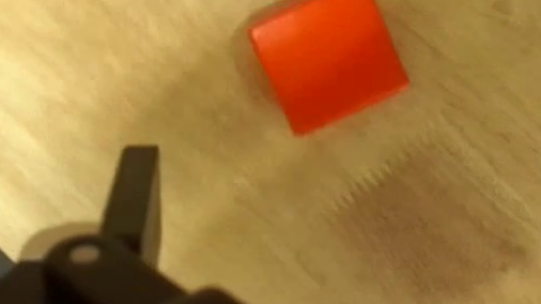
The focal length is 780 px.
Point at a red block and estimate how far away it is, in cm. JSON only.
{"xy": [322, 40], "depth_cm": 22.4}
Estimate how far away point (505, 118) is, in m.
0.260
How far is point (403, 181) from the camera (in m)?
0.266
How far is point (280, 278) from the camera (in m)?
0.275
